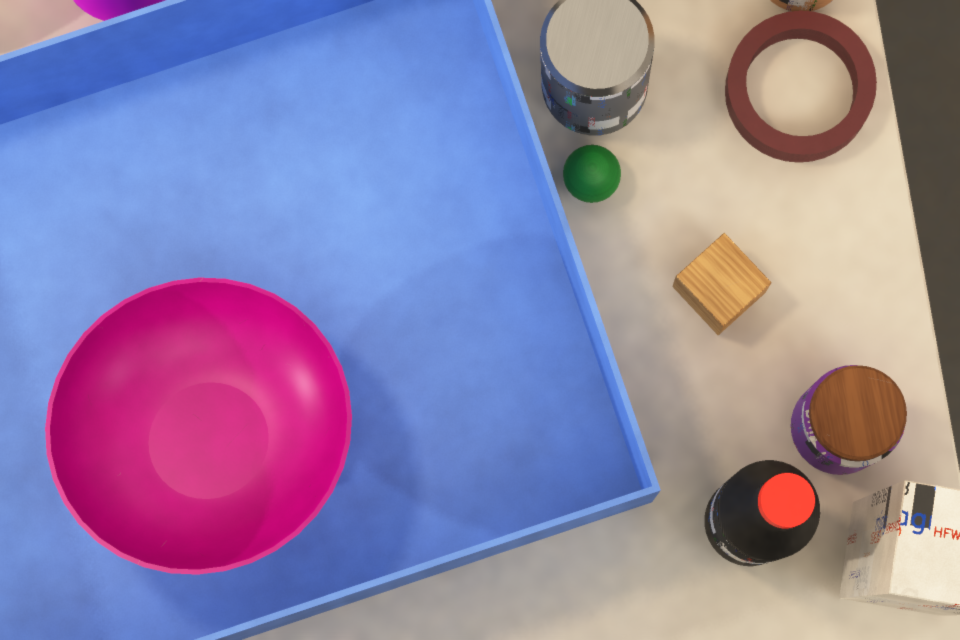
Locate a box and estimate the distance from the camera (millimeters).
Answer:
(905,549), 1110 millimeters

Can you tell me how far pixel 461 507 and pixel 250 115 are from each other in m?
0.31

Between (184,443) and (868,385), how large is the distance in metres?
0.44

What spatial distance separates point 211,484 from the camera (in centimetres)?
127.1

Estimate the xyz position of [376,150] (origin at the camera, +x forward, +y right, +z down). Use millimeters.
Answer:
(1365, -72, -118)

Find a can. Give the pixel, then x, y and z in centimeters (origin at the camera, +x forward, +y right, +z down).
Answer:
(596, 63), at (125.8, 7.5, -16.5)

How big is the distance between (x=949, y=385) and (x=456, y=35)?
0.95 meters

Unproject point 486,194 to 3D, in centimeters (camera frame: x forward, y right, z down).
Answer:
(135.7, 0.5, -8.7)

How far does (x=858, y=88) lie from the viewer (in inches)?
52.60

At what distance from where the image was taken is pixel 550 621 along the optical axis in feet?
4.31

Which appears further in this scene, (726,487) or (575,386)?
(575,386)

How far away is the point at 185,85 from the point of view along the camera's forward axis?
1.38m

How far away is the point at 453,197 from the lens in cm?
135.8

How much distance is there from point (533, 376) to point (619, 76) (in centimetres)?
21.7

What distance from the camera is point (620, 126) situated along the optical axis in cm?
135.1

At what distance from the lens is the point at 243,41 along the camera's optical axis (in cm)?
137.6

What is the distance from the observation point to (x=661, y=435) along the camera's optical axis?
4.361 ft

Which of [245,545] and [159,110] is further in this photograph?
[159,110]
